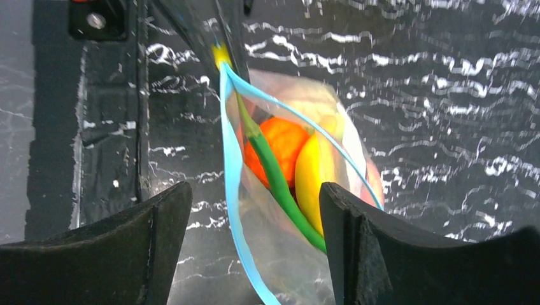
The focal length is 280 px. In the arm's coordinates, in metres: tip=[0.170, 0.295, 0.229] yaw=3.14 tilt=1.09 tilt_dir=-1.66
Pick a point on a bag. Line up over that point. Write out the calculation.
Bag: at (286, 265)
Where the gripper would land: (234, 201)
Error right in the image ≈ 0.068 m
Error up in the image ≈ -0.082 m
Image right, in the arm's axes = (cos(yaw), sin(yaw)) = (cos(3.14), sin(3.14)) = (-1.000, 0.002)
Image up, in the arm's axes = (-sin(yaw), cos(yaw)) = (-0.002, -1.000)
Move = error right · image right + error up · image up = 0.068 · (-1.000, 0.002) + (-0.082) · (-0.002, -1.000) = (-0.068, 0.082) m
Goal = tip + move = (0.170, 0.295) + (-0.068, 0.082) = (0.102, 0.377) m
Length of the move = √((-0.068)² + 0.082²) = 0.107 m
Lined up before the move (within 0.02 m)? 0.107 ≥ 0.02, so no
